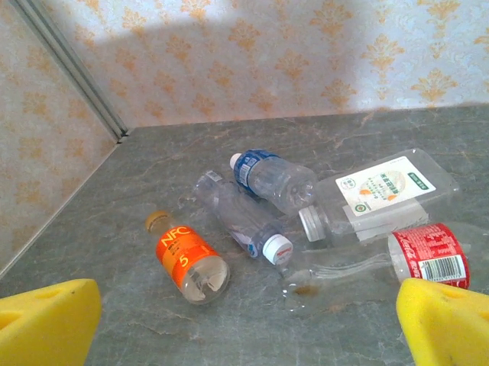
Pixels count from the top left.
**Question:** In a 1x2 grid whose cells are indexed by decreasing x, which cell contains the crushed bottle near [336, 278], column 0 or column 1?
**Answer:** Column 0

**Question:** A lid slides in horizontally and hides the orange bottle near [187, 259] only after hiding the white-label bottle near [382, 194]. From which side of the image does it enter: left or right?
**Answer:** Right

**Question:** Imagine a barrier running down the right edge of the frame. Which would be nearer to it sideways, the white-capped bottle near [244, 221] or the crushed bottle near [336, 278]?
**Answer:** The crushed bottle

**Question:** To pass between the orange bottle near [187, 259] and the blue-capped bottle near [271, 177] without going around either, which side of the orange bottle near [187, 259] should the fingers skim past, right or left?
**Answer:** Right

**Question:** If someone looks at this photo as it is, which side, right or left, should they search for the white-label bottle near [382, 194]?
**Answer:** Right

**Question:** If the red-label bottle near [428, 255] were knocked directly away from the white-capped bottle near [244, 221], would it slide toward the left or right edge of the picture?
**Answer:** Right

